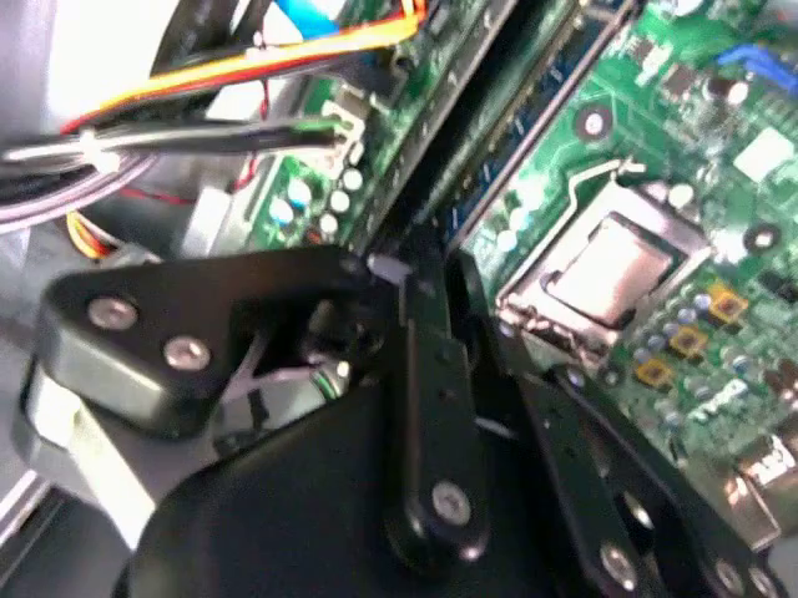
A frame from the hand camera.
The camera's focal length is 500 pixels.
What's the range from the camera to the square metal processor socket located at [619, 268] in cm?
17.2 cm
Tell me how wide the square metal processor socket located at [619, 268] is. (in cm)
3.3 cm
